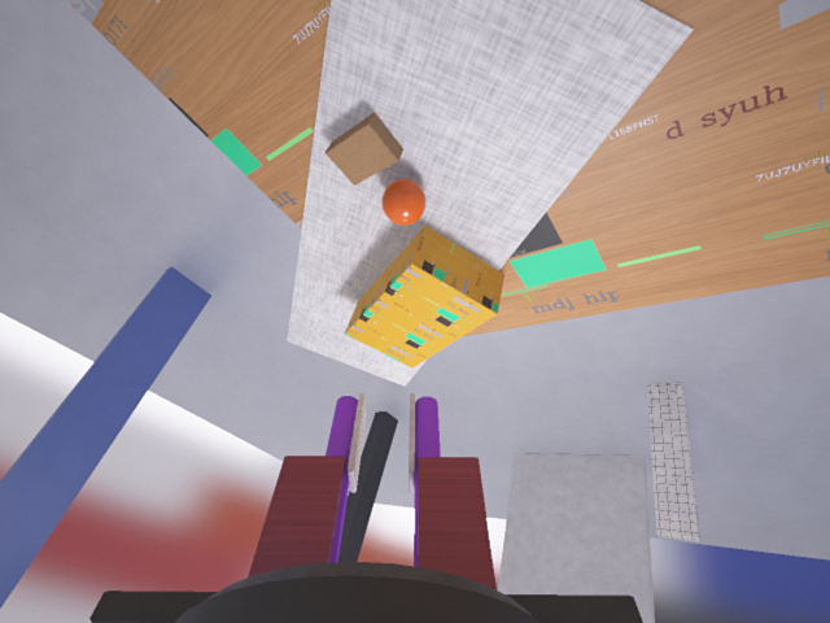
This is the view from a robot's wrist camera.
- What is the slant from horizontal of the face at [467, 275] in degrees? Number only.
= 90
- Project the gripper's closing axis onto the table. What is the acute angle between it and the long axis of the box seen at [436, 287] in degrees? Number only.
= 60
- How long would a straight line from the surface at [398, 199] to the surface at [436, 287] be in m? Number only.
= 0.10
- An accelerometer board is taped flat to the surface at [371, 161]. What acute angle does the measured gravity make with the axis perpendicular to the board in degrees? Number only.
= 0
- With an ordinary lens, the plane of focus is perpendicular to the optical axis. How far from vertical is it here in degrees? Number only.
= 34
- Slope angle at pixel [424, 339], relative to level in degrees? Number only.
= 0
